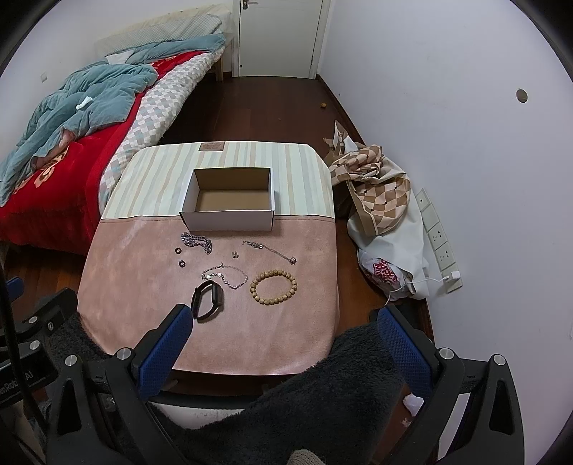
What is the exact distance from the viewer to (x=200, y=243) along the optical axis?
43.8 cm

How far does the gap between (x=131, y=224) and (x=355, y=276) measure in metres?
0.860

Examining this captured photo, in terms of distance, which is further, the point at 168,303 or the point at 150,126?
the point at 150,126

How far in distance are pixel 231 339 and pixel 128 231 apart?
35.2 cm

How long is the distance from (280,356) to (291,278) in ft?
0.489

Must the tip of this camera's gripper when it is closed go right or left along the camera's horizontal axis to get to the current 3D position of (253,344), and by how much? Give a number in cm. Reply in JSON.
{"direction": "left", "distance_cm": 5.7}

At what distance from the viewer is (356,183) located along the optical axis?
0.960 metres

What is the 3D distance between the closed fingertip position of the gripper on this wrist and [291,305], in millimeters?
281

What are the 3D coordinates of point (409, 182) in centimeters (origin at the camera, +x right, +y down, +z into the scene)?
(51.3, -24.9, 78.7)

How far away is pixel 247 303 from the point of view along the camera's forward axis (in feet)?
1.285

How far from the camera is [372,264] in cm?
82.9

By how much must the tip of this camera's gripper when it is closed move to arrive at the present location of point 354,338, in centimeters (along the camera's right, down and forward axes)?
(11.7, 12.7, 21.1)

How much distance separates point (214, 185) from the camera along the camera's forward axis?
49.9cm

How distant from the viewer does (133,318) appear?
13.54 inches

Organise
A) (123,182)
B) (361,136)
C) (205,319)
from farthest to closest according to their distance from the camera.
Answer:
(361,136)
(123,182)
(205,319)

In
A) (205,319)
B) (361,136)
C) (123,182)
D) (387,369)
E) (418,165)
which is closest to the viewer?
(387,369)

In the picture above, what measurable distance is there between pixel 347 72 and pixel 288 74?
96.9 cm

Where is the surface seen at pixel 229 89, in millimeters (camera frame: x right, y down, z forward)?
(-549, -1504, 1730)

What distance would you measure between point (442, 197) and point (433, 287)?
37.4cm

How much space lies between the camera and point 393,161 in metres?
1.018

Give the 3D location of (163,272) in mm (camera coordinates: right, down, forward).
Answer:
(-247, 60, 399)

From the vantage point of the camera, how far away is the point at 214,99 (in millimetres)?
1607

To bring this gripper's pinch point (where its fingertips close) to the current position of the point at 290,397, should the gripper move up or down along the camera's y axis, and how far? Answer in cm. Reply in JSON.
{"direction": "down", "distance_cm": 19.9}

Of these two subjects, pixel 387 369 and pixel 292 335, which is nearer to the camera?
pixel 387 369

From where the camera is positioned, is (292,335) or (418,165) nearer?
(292,335)

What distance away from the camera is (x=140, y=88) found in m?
0.657

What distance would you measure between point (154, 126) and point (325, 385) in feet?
3.070
